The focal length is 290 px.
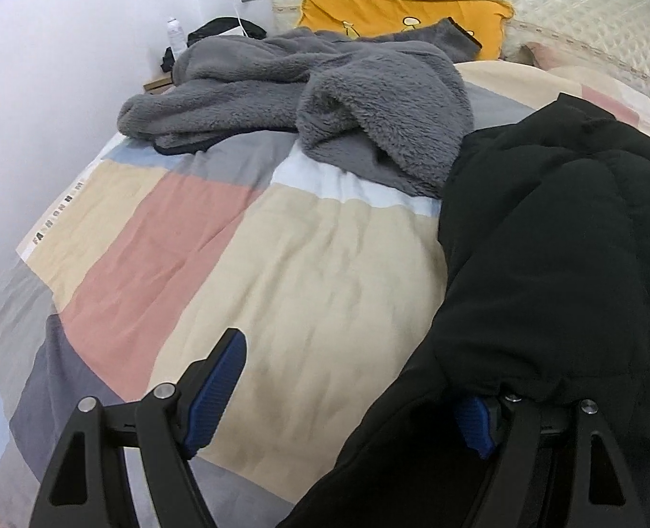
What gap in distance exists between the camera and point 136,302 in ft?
0.71

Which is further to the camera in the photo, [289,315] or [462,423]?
[289,315]

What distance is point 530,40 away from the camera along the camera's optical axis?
0.52m

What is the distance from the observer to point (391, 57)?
0.27 metres

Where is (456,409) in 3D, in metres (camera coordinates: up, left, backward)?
(-0.051, -0.045, -0.085)

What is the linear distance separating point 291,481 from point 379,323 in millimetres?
114

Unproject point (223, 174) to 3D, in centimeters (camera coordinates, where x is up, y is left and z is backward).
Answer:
(10.5, 12.1, -32.1)

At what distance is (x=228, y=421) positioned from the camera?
14.5 centimetres

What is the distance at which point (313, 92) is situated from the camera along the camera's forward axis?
275 millimetres

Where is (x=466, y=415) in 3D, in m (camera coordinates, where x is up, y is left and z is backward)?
(-0.048, -0.044, -0.077)

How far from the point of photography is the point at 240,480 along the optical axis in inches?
4.90

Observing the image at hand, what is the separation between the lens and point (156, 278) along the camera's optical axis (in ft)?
0.77

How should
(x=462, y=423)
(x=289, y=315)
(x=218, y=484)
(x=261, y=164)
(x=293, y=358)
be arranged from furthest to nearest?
(x=261, y=164) > (x=289, y=315) > (x=293, y=358) > (x=218, y=484) > (x=462, y=423)

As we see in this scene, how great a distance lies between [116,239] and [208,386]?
296 millimetres

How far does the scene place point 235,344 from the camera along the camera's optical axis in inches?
4.09

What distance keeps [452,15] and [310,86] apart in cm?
60.6

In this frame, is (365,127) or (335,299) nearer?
(335,299)

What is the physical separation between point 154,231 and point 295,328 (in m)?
0.20

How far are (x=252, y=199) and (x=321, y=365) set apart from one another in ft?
0.60

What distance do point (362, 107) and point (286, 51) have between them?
33.1 cm

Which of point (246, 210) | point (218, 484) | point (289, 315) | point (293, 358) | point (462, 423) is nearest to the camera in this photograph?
point (462, 423)

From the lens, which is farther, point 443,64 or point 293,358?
point 443,64

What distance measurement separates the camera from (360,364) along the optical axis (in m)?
0.17
